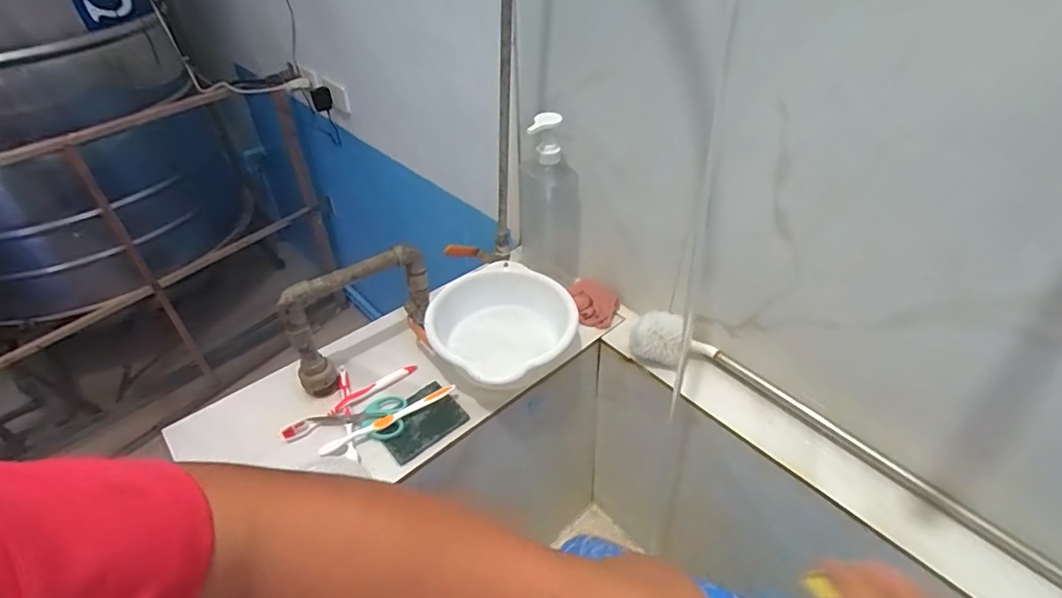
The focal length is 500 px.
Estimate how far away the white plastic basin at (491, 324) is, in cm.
71.4
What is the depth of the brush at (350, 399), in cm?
66.0
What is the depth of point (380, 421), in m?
0.620
